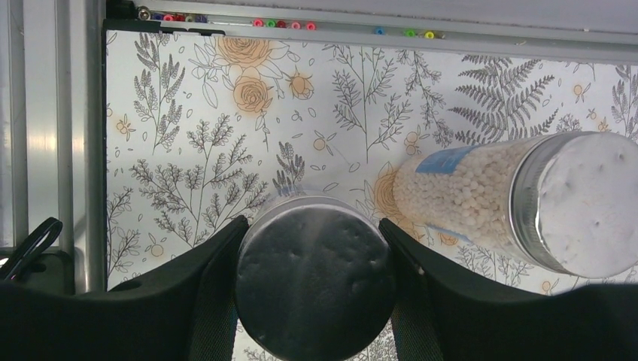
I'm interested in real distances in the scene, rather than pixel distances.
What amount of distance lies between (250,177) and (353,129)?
9.1cm

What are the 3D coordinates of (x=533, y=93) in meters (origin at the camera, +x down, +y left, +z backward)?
(-0.079, -0.186, -0.279)

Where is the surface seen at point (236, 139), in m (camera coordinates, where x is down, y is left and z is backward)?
(-0.034, 0.065, -0.249)

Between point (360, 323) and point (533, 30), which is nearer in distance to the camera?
point (360, 323)

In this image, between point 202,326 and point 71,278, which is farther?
point 71,278

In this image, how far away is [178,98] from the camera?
24.2 centimetres

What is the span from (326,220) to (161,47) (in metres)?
0.21

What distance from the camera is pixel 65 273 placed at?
23.0cm

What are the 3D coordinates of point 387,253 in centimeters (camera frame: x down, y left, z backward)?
(2.4, -2.3, -11.1)

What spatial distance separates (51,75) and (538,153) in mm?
305

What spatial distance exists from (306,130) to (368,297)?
16.9 cm

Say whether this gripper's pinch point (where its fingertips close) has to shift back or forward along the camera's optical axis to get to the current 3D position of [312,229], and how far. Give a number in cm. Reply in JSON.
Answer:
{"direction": "back", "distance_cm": 4.2}

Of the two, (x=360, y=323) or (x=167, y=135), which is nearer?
(x=360, y=323)

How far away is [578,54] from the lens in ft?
0.95

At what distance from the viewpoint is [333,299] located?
0.11 m

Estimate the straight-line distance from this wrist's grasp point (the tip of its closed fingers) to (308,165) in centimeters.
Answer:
11.3

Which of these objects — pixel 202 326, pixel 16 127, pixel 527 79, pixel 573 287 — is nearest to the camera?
pixel 202 326

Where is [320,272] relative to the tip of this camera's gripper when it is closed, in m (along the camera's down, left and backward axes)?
(0.011, -0.002, 0.042)

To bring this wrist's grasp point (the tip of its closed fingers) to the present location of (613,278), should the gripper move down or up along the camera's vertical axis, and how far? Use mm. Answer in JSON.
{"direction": "down", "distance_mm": 69}

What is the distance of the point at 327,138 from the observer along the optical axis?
258 mm

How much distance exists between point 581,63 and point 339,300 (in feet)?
1.06

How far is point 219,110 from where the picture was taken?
247 millimetres

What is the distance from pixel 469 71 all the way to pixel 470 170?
0.15 metres

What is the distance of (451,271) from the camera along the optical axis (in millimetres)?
86

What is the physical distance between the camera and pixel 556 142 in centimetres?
12.4

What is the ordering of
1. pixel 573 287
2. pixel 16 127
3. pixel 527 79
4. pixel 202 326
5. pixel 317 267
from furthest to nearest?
pixel 573 287 → pixel 527 79 → pixel 16 127 → pixel 317 267 → pixel 202 326

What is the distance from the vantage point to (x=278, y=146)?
25.3cm
